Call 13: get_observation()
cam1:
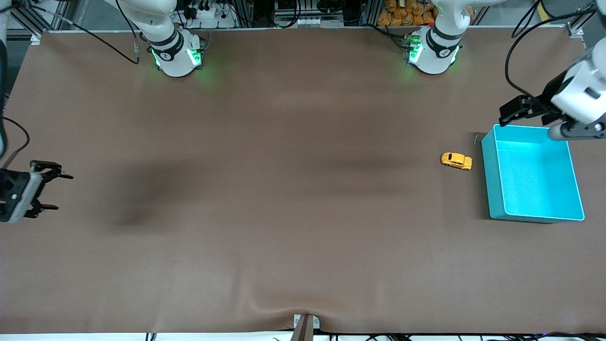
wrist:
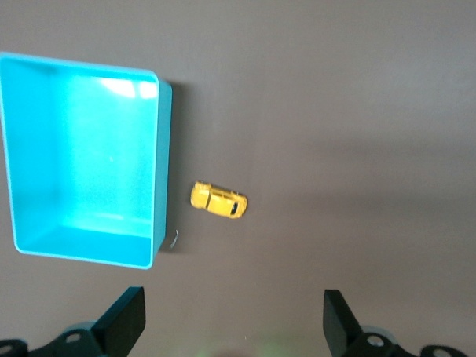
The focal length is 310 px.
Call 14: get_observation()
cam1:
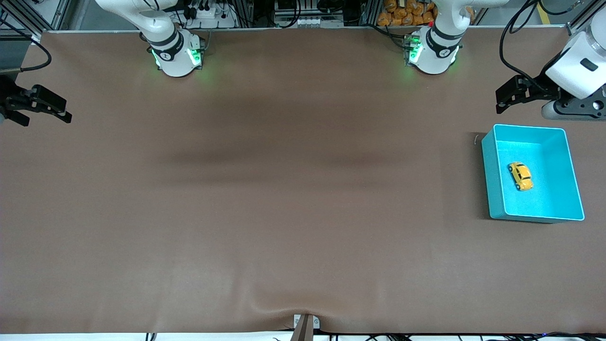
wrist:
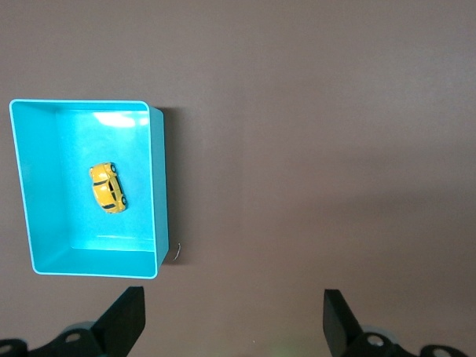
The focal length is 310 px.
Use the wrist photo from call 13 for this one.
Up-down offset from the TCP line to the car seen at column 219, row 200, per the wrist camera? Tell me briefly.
About 1.2 centimetres up.

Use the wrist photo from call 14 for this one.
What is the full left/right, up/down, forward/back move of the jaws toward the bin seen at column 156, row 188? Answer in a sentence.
The fingertips need to go 16.7 centimetres left, 3.3 centimetres up and 39.3 centimetres forward.

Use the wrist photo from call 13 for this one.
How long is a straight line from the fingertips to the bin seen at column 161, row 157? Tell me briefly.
roughly 39.0 centimetres

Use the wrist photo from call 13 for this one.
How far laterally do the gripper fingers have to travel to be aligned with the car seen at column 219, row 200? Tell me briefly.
Close to 5.3 centimetres left.

